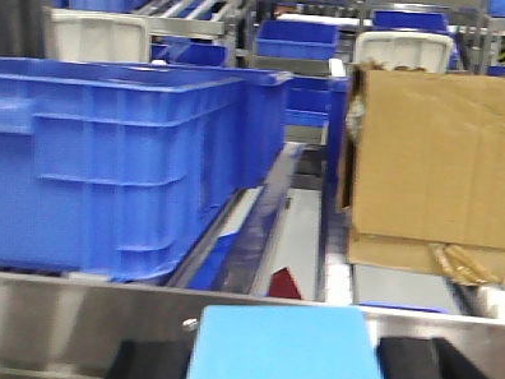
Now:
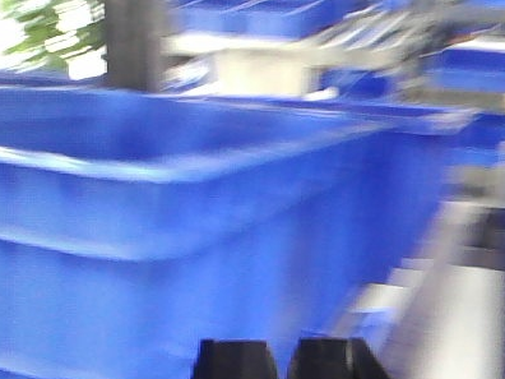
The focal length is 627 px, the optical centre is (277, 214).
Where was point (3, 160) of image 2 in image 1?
[87, 82]
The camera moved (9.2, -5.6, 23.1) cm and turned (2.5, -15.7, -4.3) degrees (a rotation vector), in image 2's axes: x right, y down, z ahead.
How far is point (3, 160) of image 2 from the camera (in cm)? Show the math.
Match in image 1: (87, 82)
Lens distortion: small
With the camera's turn undone = (87, 82) rotated by (-2.5, 15.7, 4.3) degrees = (274, 108)
Shift in x = 274 - 3 = 271 px
Pixels from centre = 274 - 277 = -3 px
Depth = (focal length * move right - pixels from centre * move ahead) / shift = (627 * 9.2 - (-3) * 23.1) / 271 = (5768.4 - (-69.3)) / 271 = 5837.7 / 271 = 21.5 cm
